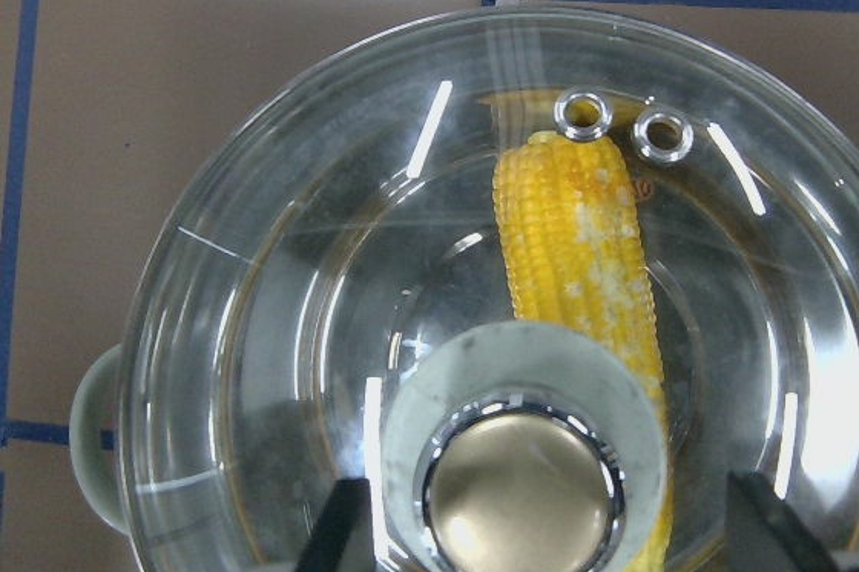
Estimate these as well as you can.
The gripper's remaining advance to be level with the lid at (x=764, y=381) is 108 mm.
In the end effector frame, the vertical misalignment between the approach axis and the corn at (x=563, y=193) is 68 mm up.
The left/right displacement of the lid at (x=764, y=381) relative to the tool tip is 90 mm right.
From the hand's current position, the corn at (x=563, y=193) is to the right.
